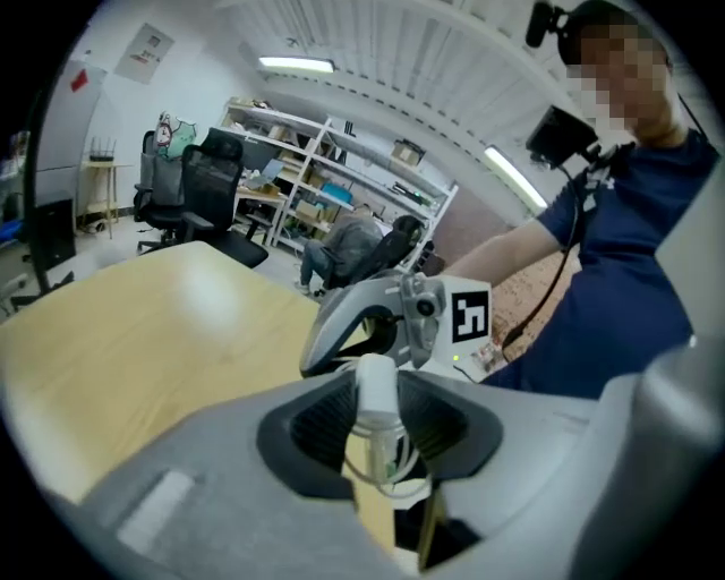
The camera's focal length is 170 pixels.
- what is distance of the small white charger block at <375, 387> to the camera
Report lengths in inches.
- Approximately 3.9 in.
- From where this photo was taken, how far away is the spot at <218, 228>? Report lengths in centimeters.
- The camera is 96.5 cm from the spot at <218, 228>.
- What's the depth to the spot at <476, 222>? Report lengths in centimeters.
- 404.4 cm or so.
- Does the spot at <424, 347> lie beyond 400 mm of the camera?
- No.
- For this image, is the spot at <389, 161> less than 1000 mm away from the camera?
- No.
